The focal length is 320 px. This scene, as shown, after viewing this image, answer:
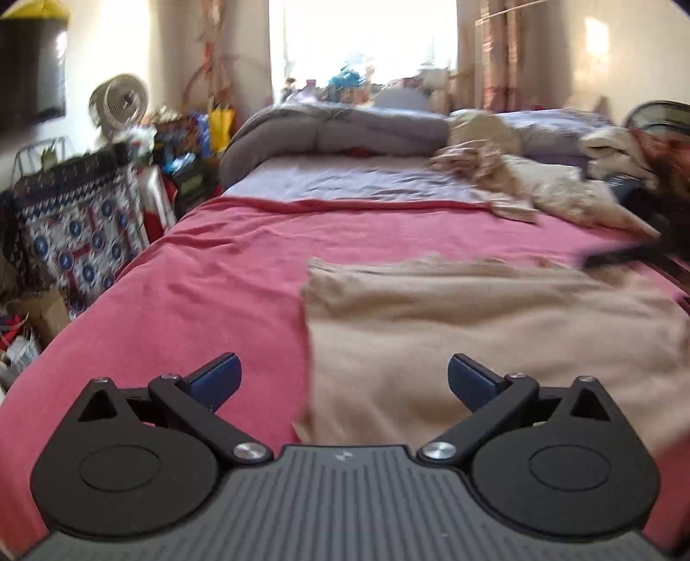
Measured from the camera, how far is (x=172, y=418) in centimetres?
7.3

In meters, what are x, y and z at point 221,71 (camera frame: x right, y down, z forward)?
(-0.924, -1.561, 1.896)

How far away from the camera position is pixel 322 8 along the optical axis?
221.5cm

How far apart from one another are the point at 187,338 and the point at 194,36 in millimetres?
2640

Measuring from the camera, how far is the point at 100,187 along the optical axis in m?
1.01

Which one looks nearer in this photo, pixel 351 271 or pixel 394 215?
pixel 351 271

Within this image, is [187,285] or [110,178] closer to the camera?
[187,285]

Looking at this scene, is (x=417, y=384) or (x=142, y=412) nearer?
(x=142, y=412)

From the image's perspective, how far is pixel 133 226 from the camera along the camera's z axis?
1.27 meters

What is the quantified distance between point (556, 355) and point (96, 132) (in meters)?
1.68

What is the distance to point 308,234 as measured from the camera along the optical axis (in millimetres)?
421

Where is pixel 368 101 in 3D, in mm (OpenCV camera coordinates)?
(200, -1618, 2567)

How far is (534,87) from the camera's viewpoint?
1.89m

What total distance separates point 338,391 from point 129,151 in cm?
148.1

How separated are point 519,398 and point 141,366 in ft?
0.73

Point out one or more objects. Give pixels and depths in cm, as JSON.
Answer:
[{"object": "patterned cloth-covered stand", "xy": [82, 232], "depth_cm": 94.0}, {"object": "grey duvet", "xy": [337, 128], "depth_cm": 95.4}, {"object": "fan", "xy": [123, 102], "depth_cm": 91.0}, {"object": "beige garment", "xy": [474, 336], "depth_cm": 20.6}, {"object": "lilac sheet", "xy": [345, 181], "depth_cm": 69.7}, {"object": "pink bedspread", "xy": [215, 294], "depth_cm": 27.7}]

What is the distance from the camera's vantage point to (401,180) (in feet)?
2.37

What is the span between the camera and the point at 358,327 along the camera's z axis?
213 mm
